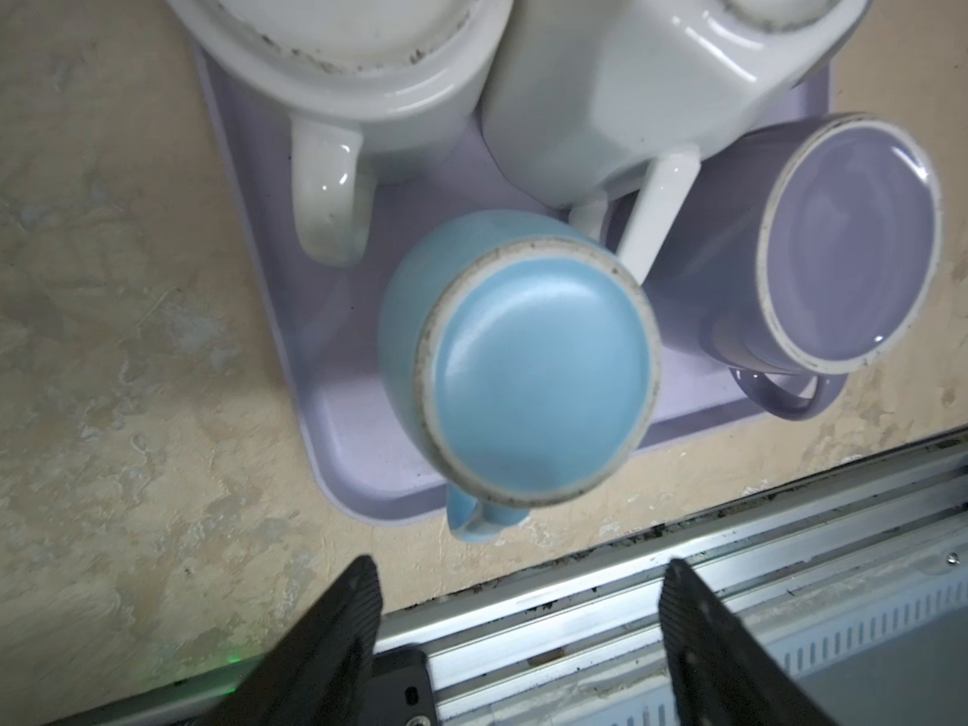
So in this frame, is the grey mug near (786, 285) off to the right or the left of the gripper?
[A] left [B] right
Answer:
B
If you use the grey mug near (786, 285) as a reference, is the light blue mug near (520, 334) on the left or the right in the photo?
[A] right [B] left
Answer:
B
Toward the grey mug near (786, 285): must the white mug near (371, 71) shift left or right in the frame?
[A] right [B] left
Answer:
A
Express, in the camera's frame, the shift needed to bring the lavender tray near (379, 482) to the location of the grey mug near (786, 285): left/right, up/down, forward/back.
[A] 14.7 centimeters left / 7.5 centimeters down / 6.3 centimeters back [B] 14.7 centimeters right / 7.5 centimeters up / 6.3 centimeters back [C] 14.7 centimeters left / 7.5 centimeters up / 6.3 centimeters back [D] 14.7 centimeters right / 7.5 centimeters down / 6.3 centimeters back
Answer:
B
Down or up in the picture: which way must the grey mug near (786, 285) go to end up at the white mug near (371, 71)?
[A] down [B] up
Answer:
B
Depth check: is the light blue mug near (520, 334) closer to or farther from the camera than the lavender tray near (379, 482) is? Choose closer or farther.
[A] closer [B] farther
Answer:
A
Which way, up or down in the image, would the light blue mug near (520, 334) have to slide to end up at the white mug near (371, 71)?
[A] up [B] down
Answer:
A
